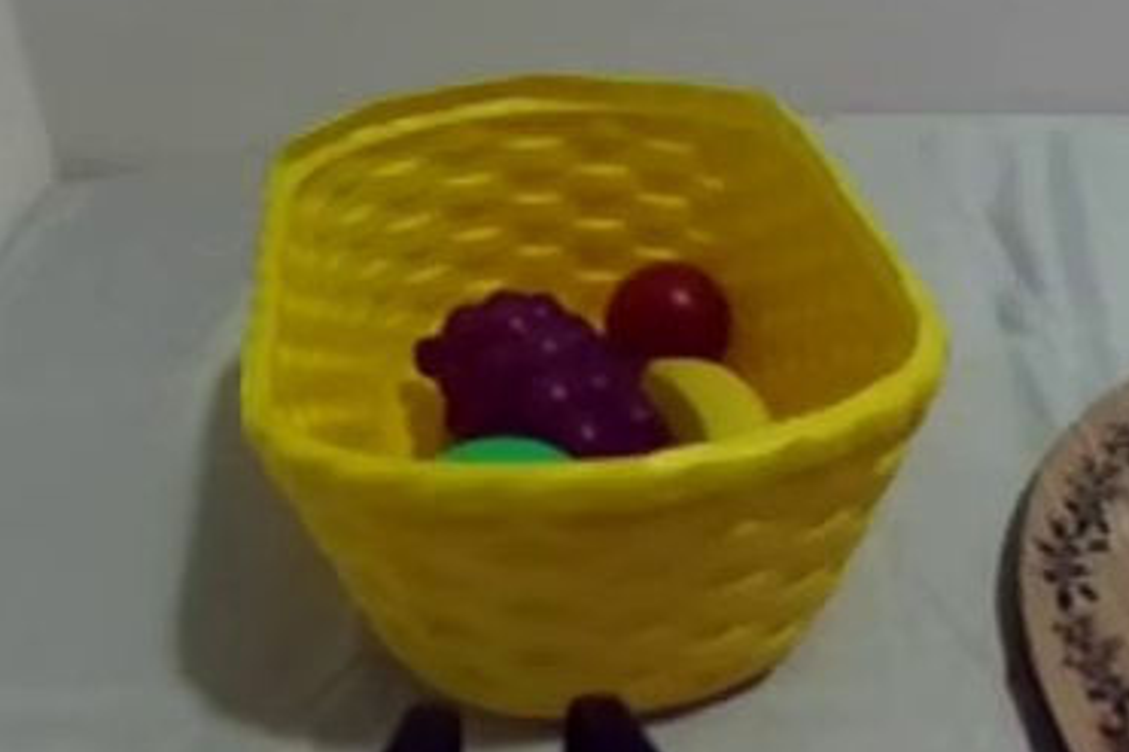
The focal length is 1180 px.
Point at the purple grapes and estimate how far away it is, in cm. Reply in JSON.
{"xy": [531, 372], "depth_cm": 38.1}
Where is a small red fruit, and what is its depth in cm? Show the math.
Pixel: (671, 305)
Opposite edges: (607, 308), (731, 313)
Size in pixels = √((731 - 607)² + (313 - 308)²) = 124 px
Physical size ≈ 5.0 cm
Depth = focal length × physical size / size in pixels = 1180 × 5.0 / 124 = 47.6 cm
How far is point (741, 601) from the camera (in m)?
0.321
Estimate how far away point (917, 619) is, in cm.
36.6
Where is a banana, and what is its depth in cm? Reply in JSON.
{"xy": [710, 400], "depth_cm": 41.0}
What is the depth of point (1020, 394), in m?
0.445
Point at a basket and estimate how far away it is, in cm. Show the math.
Pixel: (588, 576)
Opposite edges: (241, 397), (932, 397)
Size in pixels = 932 - 241 = 691 px
Physical size ≈ 18.2 cm
Depth = focal length × physical size / size in pixels = 1180 × 18.2 / 691 = 31.1 cm
